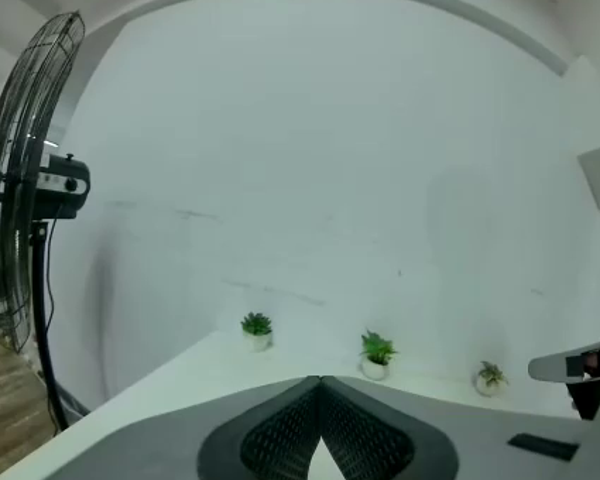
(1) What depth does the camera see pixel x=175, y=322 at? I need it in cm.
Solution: approximately 52.5 cm
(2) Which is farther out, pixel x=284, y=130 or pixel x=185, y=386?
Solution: pixel x=284, y=130
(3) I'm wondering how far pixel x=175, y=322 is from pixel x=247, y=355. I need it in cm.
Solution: approximately 26.1 cm
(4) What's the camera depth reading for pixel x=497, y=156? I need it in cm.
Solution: approximately 45.7 cm
